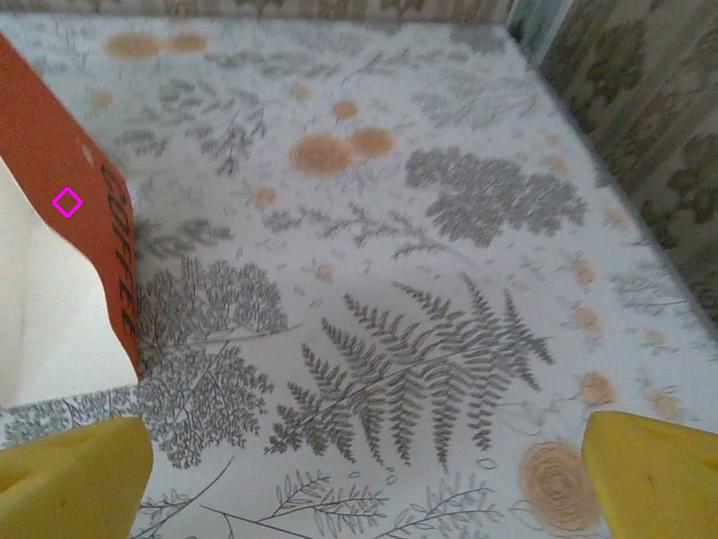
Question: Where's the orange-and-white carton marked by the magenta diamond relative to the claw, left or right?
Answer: Left

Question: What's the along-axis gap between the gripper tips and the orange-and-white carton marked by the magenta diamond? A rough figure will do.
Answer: 4 in

